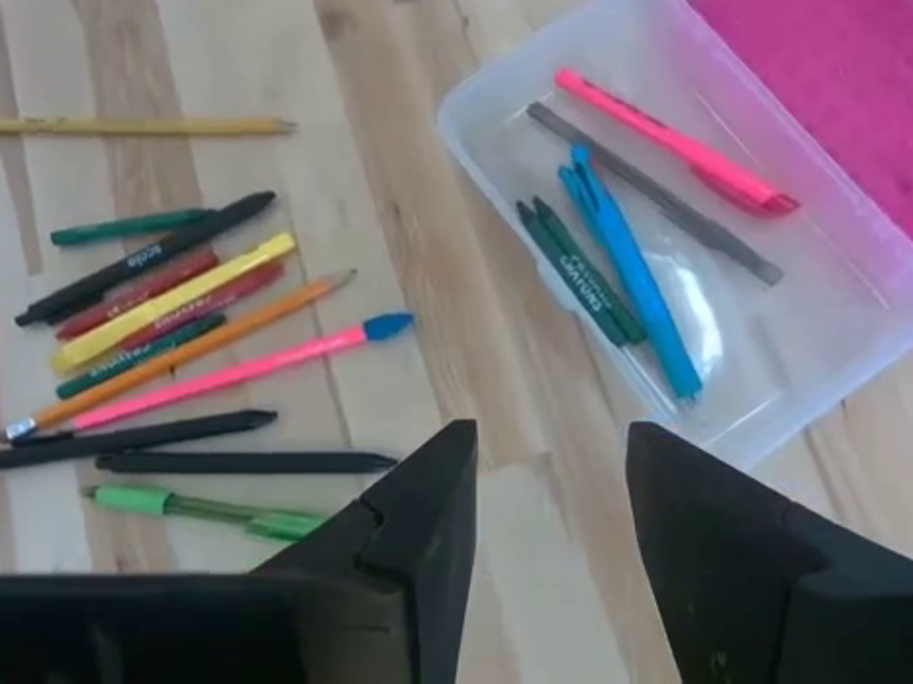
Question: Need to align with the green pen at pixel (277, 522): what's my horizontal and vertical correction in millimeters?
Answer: 110 millimetres to the left / 126 millimetres down

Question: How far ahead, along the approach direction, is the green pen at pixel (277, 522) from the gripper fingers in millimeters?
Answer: 145 millimetres

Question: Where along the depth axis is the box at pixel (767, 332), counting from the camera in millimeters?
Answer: 301 millimetres

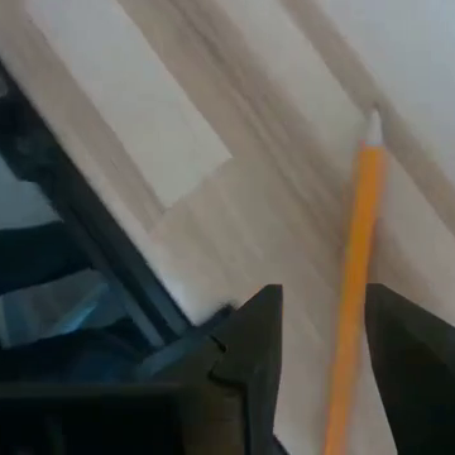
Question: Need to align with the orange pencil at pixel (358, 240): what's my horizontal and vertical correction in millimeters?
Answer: 14 millimetres to the right / 4 millimetres up

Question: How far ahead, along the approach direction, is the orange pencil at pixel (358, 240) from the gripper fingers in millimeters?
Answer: 32 millimetres

